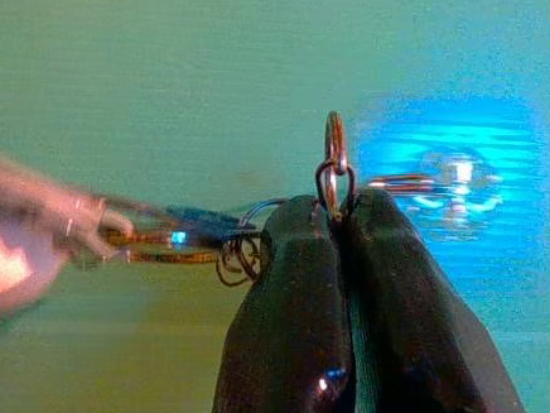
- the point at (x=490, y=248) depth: 13.1 cm
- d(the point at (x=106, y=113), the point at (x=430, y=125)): 8.4 cm
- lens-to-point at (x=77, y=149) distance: 12.9 cm
